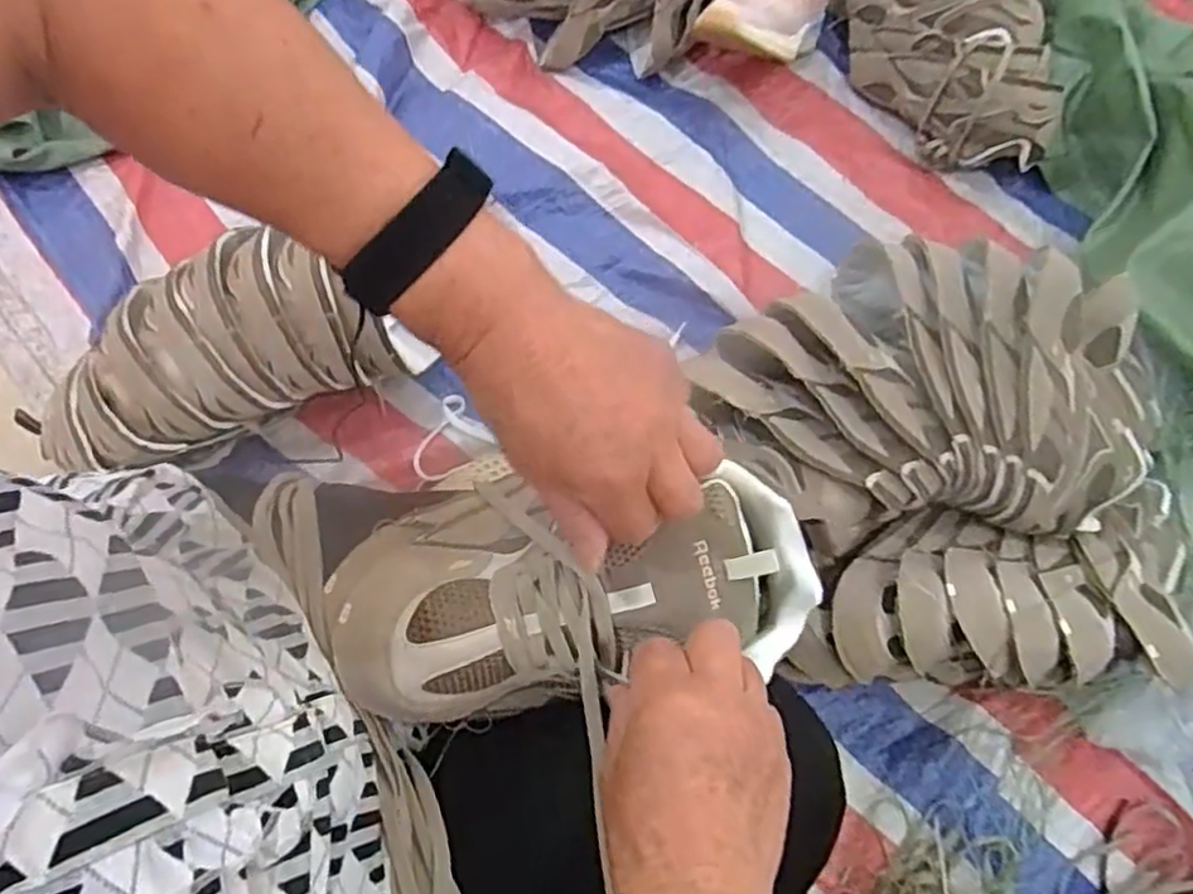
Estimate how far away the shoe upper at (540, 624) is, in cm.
40.4
